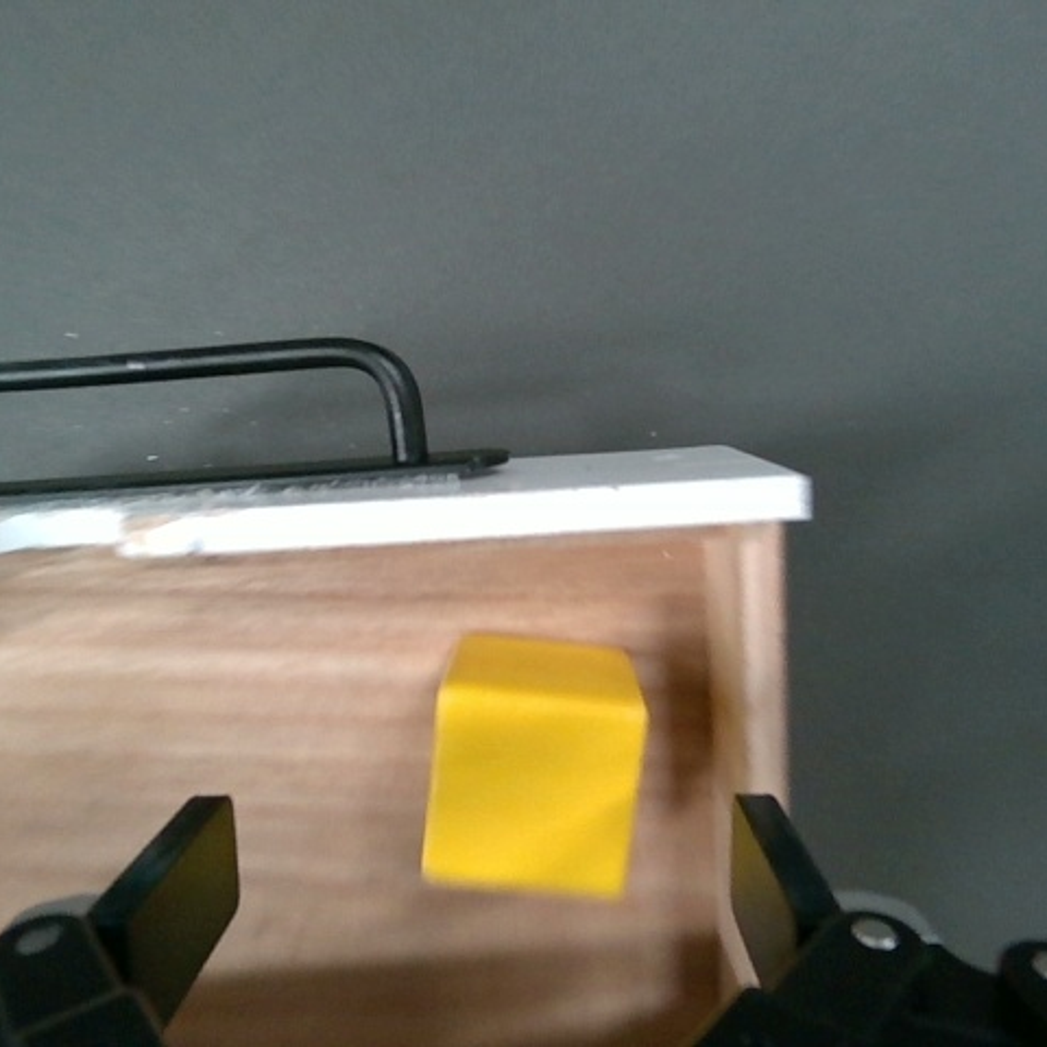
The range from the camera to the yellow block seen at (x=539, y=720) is 19.4 centimeters.
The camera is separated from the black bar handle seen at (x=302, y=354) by 19.8 centimeters.
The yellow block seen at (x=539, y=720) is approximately 4.7 centimeters in width.
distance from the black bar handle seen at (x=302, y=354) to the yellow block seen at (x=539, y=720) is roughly 10.2 centimeters
